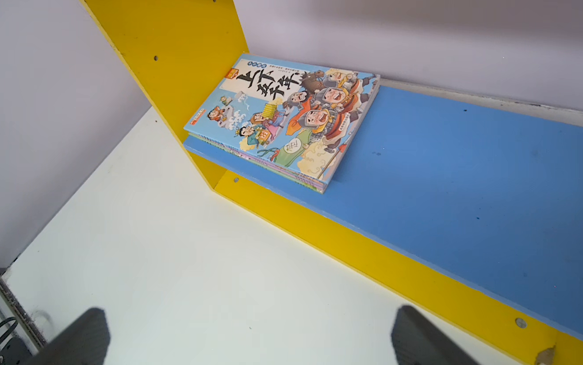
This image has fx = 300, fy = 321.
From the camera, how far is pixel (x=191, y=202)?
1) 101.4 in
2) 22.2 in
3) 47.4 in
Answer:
2
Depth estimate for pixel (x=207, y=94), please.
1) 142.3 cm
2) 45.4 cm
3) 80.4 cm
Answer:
2
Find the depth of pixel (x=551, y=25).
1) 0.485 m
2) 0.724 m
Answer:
1
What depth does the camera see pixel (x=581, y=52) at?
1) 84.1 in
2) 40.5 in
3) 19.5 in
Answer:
3
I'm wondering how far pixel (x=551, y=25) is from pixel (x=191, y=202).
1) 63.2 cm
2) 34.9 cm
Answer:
1
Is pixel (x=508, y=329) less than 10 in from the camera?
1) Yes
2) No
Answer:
2
